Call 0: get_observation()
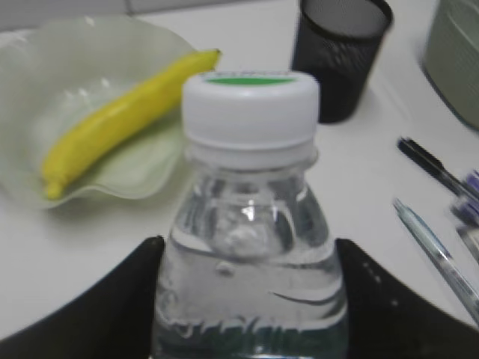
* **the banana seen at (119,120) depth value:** 27.3 centimetres.
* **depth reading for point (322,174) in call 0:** 32.7 centimetres.
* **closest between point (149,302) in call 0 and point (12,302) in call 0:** Point (149,302) in call 0.
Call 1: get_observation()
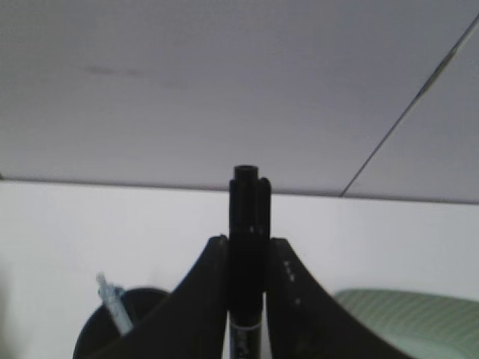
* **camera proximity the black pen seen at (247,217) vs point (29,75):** The black pen seen at (247,217).
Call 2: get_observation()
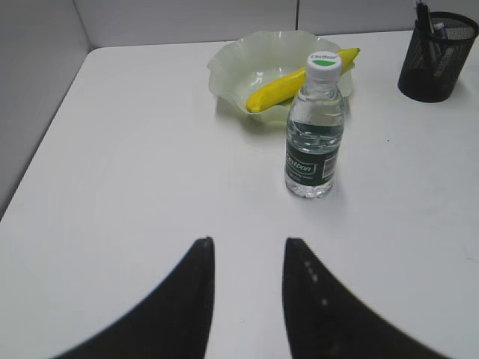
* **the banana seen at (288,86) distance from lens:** 54.0 centimetres.
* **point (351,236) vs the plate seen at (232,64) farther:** The plate seen at (232,64).
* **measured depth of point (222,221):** 42.3 centimetres.
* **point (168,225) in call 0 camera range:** 29.5 centimetres.
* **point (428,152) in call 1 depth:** 41.0 centimetres.
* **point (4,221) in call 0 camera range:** 29.1 centimetres.
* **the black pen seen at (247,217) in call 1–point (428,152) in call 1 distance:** 35.6 centimetres.
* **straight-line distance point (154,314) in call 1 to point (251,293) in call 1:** 5.1 centimetres.
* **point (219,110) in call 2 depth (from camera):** 56.3 centimetres.
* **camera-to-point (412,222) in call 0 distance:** 30.5 centimetres.
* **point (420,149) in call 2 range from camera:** 48.3 centimetres.
